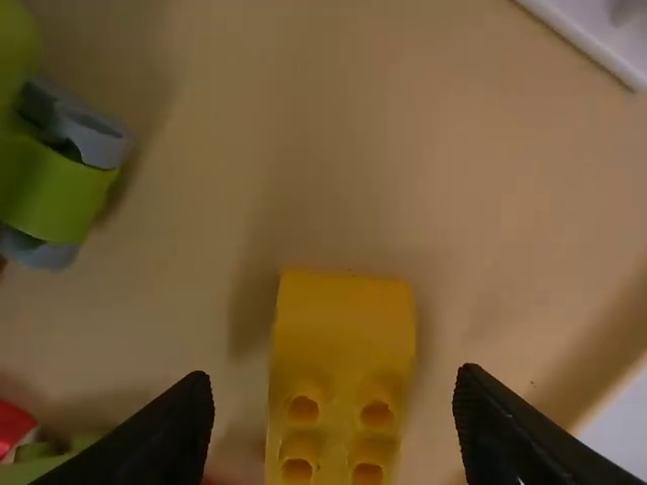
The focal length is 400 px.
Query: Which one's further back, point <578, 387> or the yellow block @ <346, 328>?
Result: point <578, 387>
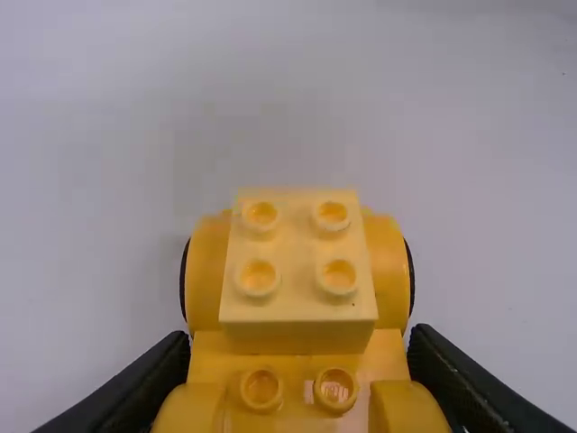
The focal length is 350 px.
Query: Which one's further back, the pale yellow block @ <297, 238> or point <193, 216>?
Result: point <193, 216>
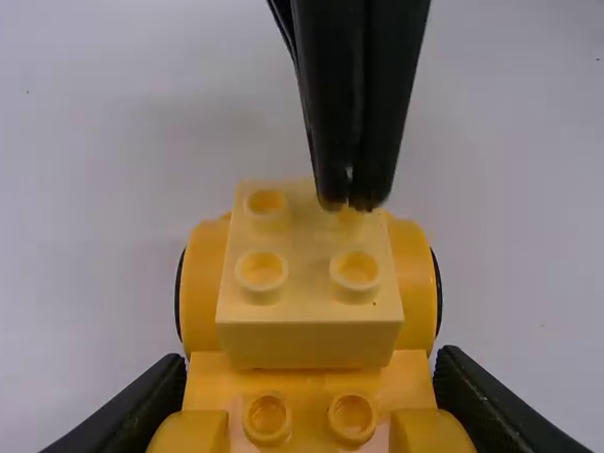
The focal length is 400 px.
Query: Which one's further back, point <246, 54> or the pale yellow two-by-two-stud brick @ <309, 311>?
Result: point <246, 54>
